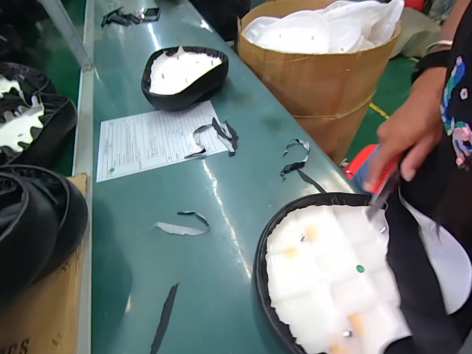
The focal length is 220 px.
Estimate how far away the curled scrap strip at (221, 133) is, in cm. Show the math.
Edge pixels: (184, 158), (238, 136)
Real size: about 14.0 cm
Size in the image = sqrt((238 - 184)^2 + (158 - 136)^2) = 58 px
Distance from the camera = focal length * real size / size in the image = 220 * 14.0 / 58 = 53.1 cm
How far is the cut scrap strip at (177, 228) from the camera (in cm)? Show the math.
Edge pixels: (153, 225), (210, 227)
Real size: about 10.3 cm
Size in the image = sqrt((210 - 153)^2 + (227 - 225)^2) = 57 px
Distance from the camera = focal length * real size / size in the image = 220 * 10.3 / 57 = 39.8 cm
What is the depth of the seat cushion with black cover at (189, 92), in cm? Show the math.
Edge pixels: (141, 77), (226, 77)
Real size: about 24.7 cm
Size in the image = 226 - 141 = 85 px
Distance from the camera = focal length * real size / size in the image = 220 * 24.7 / 85 = 63.9 cm
